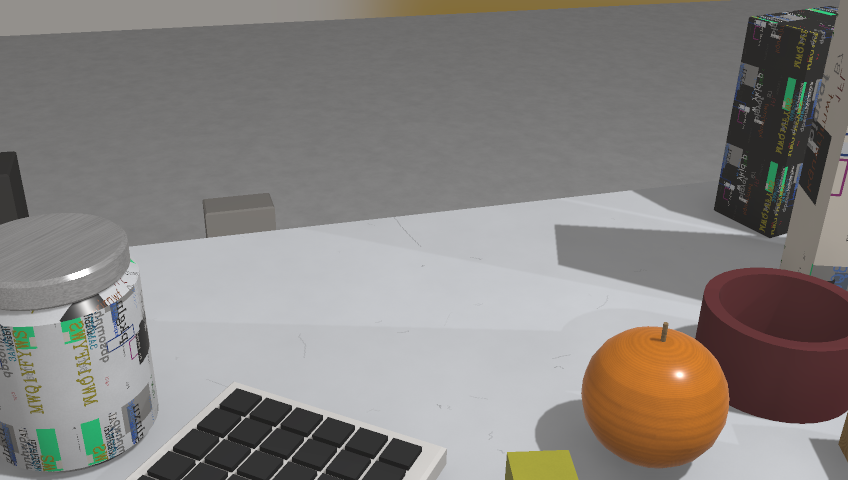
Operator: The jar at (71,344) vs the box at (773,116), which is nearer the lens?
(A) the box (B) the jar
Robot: (B) the jar
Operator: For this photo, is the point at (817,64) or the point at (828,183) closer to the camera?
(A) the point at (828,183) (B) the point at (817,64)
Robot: (A) the point at (828,183)
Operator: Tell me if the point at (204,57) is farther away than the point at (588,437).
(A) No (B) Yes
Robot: (B) Yes
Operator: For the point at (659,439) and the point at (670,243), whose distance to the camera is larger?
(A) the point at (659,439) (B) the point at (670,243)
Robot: (B) the point at (670,243)
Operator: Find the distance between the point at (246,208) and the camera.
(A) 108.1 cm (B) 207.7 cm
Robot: (B) 207.7 cm
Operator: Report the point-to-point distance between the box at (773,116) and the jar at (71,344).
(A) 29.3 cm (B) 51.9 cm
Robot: (B) 51.9 cm
